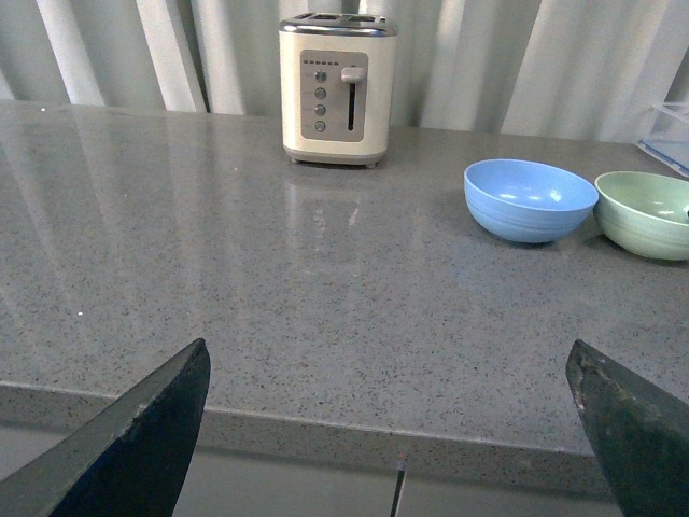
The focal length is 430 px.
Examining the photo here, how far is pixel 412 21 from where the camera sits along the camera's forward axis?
0.73m

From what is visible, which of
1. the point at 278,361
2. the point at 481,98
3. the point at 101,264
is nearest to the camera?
the point at 278,361

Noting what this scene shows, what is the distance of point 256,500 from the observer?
0.915 ft

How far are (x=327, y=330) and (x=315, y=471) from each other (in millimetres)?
96

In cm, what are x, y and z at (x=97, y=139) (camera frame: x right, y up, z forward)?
(-41.0, 20.8, 70.7)

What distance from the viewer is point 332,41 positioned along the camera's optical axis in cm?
50.9

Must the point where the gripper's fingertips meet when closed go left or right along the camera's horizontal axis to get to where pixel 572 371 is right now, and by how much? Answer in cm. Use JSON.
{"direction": "right", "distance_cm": 4.4}

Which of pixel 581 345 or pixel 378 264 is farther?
pixel 378 264

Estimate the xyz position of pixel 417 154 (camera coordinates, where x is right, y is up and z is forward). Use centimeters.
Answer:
(11.7, 17.7, 68.9)

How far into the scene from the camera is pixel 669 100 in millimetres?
752

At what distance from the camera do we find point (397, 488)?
27.0 centimetres

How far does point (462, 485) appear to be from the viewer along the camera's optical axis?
0.865 feet

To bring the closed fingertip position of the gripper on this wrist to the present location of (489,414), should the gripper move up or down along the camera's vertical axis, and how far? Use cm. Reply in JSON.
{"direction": "down", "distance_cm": 7.0}

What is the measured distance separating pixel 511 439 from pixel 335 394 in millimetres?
107

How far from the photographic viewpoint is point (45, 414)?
0.28m

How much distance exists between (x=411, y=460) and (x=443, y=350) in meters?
0.08

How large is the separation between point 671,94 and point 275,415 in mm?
879

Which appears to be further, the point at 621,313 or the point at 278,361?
the point at 621,313

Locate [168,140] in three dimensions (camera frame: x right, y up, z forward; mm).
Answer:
(-293, 208, 713)

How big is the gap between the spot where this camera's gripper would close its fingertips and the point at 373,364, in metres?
0.20

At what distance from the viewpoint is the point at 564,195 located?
18.34 inches

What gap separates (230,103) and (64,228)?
19.52 inches

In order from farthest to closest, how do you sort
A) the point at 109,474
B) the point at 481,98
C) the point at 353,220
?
the point at 481,98 → the point at 353,220 → the point at 109,474

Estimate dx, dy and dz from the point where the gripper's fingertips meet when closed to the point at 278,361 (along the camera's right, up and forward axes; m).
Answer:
(-0.054, -0.044, 0.192)

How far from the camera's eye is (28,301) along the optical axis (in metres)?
0.34

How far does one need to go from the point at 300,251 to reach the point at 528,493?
268 mm

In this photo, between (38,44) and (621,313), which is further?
(38,44)
